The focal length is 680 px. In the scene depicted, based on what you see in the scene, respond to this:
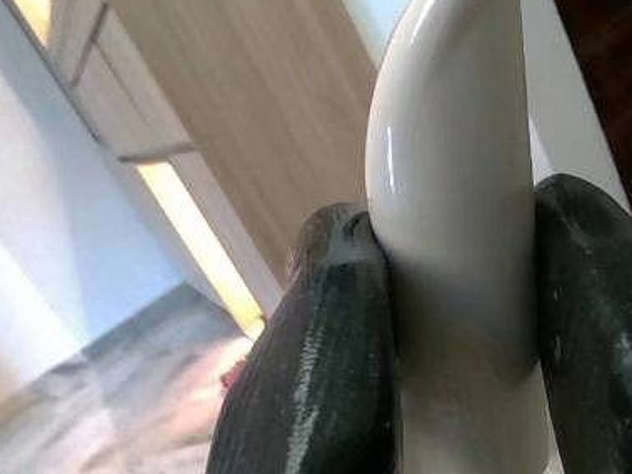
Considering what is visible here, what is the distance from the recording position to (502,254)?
78 millimetres

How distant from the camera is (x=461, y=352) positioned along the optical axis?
84mm

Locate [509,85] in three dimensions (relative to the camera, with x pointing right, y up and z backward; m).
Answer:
(0.021, 0.017, -0.073)

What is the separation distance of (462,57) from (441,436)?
52 millimetres

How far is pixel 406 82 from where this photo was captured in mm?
72

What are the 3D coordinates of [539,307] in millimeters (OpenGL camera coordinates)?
(28, -9, -82)

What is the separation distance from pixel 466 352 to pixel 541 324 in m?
0.010

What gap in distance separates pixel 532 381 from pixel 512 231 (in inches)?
0.90

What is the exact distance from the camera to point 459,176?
74mm

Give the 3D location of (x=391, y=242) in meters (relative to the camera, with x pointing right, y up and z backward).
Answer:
(0.009, -0.001, -0.079)

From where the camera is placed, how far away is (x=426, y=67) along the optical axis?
0.070 meters

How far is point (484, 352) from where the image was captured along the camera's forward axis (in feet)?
0.275

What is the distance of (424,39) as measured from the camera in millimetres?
69

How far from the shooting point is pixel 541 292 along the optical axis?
8.1 centimetres

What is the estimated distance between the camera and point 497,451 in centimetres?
9.2
